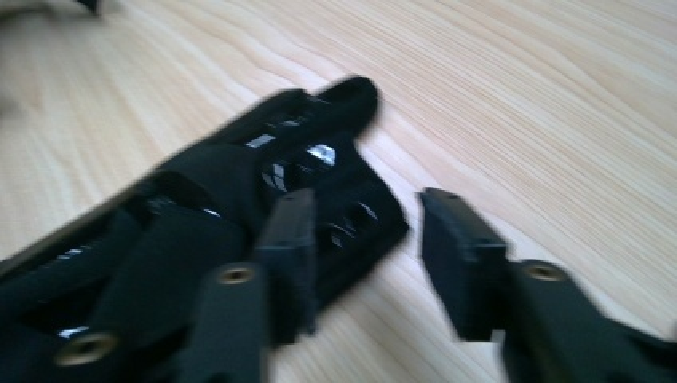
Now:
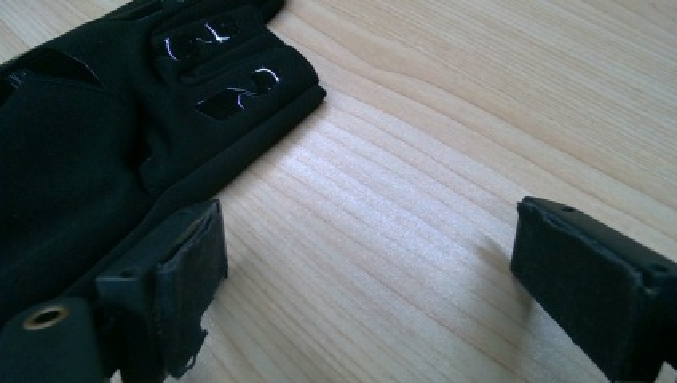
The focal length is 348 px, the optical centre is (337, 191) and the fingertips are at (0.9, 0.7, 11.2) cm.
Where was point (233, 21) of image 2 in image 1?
[332, 148]
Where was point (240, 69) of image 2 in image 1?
[338, 202]
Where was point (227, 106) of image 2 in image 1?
[323, 242]
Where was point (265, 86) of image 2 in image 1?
[359, 223]
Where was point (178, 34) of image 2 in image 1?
[283, 160]
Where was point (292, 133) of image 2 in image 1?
[378, 266]
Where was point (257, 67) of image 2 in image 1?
[354, 202]
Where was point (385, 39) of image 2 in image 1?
[471, 169]
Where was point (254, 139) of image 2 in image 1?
[344, 274]
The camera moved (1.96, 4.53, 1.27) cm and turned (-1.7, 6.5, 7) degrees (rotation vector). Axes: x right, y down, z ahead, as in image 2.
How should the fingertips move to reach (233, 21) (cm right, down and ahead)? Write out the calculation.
In image 1: (332, 148)
Lens distortion: small
Without the rotation = (332, 148) rotated by (1.7, -6.5, -7) degrees = (286, 140)
Shift in y = 140 − 21 = 119 px
Pixels from centre = 140 − 191 = -51 px
Depth = (focal length × move down − pixels from centre × move ahead) / shift = (348 × 4.53 − (-51) × 1.27) / 119 = (1576.44 − (-64.77)) / 119 = 1641.21 / 119 = 13.8 cm
Right of the camera = (x − centre x) × depth / focal length = (233 − 337) × 13.8 / 348 = -4.1 cm
Down from the camera = (y − centre y) × depth / focal length = (21 − 191) × 13.8 / 348 = -6.7 cm
Offset = (right, down, depth) − fingertips = (-4.1, -6.7, 13.8) − (0.9, 0.7, 11.2) = (-5.0, -7.4, 2.6) cm
Between the fingers? no
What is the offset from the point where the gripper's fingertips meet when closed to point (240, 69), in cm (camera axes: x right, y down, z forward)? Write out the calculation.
In image 1: (338, 202)
Lens distortion: small
Without the rotation = (338, 202) rotated by (1.7, -6.5, -7) degrees = (299, 194)
Shift in y = 194 − 69 = 125 px
Pixels from centre = 194 − 191 = 3 px
Depth = (focal length × move down − pixels from centre × move ahead) / shift = (348 × 4.53 − 3 × 1.27) / 125 = (1576.44 − 3.81) / 125 = 1572.63 / 125 = 12.6 cm
Right of the camera = (x − centre x) × depth / focal length = (240 − 337) × 12.6 / 348 = -3.5 cm
Down from the camera = (y − centre y) × depth / focal length = (69 − 191) × 12.6 / 348 = -4.4 cm
Offset = (right, down, depth) − fingertips = (-3.5, -4.4, 12.6) − (0.9, 0.7, 11.2) = (-4.4, -5.1, 1.4) cm
Between the fingers? no
